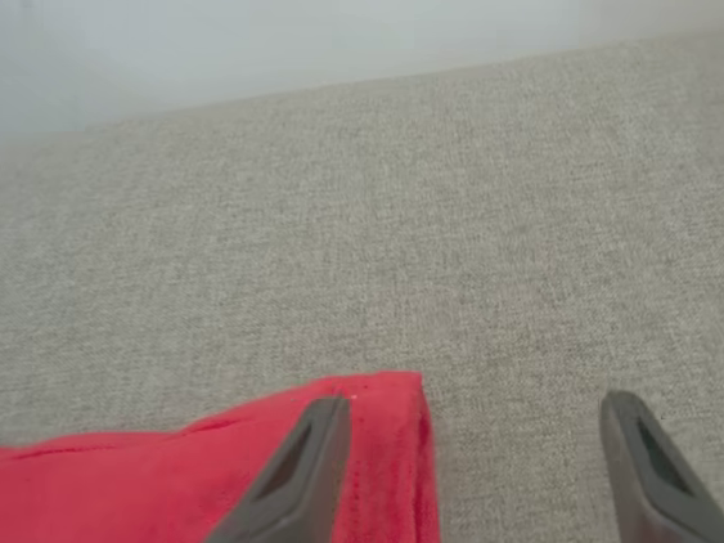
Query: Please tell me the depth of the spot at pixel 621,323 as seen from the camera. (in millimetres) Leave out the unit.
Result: 151
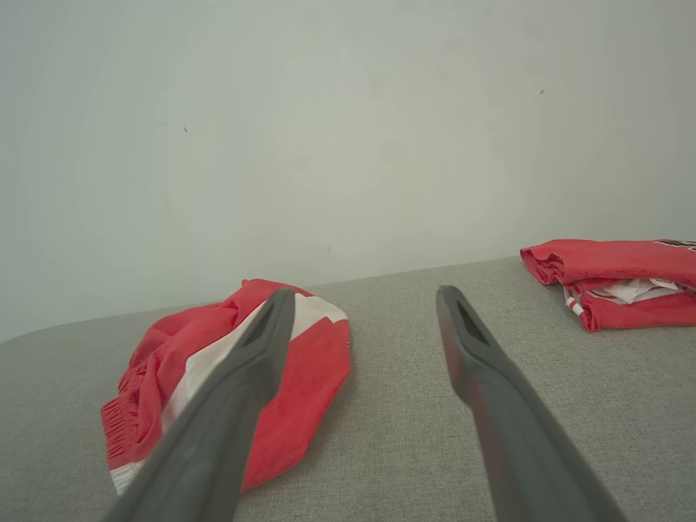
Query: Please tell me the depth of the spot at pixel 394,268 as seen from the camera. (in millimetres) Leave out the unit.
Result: 663
